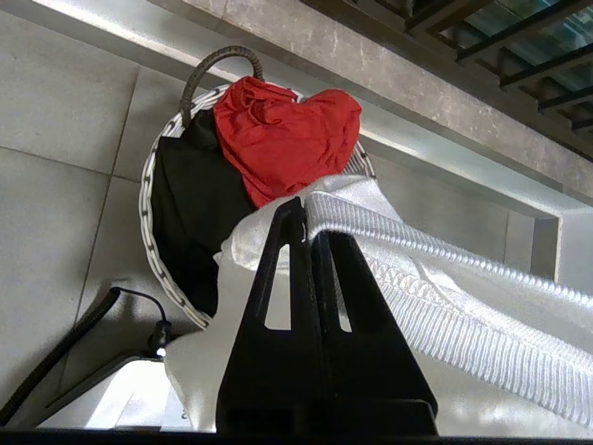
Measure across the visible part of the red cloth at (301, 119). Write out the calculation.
True size ≈ 20.1 cm
Endpoints: (224, 155), (351, 97)
Size in pixels = √((351 - 224)² + (155 - 97)²) = 140 px
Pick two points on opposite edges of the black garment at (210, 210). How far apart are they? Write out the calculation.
True size ≈ 13.4 cm
Endpoints: (154, 236), (246, 195)
Size in pixels = √((246 - 154)² + (236 - 195)²) = 101 px
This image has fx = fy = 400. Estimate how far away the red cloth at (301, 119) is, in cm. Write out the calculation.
Depth = focal length × true size / size in pixels = 400 × 20.1 / 140 = 57.4 cm
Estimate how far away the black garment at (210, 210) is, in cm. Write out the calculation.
Depth = focal length × true size / size in pixels = 400 × 13.4 / 101 = 53.1 cm
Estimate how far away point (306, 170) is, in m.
0.55
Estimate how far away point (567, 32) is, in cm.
67.6
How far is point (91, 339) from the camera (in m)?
0.76
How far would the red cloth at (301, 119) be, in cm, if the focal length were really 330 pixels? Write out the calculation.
Depth = focal length × true size / size in pixels = 330 × 20.1 / 140 = 47.4 cm
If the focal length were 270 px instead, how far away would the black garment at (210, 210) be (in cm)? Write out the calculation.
Depth = focal length × true size / size in pixels = 270 × 13.4 / 101 = 35.8 cm
